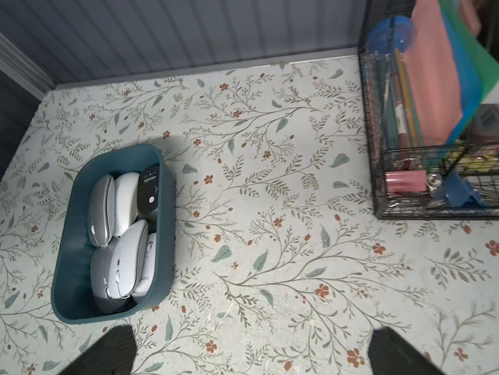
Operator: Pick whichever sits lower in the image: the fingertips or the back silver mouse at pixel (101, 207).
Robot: The fingertips.
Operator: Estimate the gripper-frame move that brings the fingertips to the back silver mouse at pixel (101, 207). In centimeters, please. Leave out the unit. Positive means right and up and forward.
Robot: (-24.8, -10.5, 28.7)
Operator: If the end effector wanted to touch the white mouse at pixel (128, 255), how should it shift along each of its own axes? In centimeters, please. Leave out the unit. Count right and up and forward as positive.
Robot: (-18.2, -14.1, 22.1)
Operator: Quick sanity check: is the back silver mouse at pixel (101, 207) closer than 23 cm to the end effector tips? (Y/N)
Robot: N.
